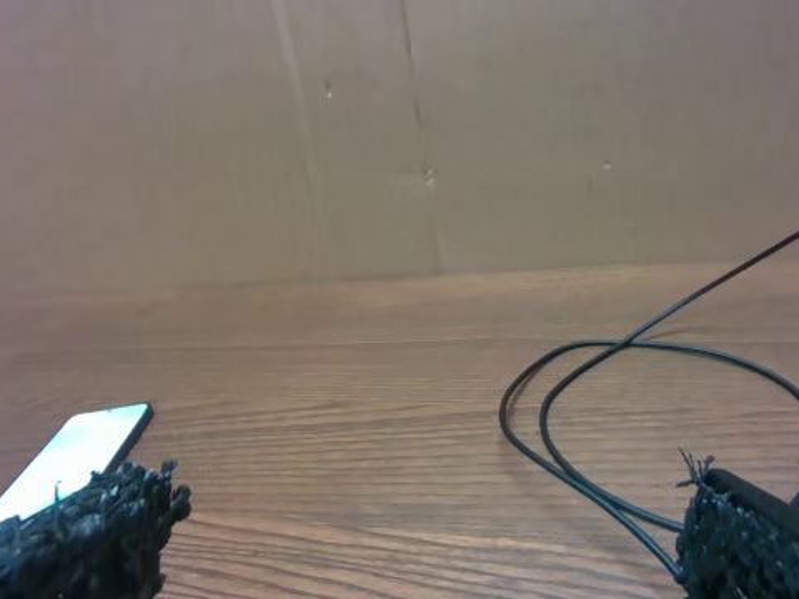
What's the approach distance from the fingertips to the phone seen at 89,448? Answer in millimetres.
around 257 mm
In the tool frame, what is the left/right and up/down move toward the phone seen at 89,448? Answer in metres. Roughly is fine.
left 0.27 m, down 0.21 m
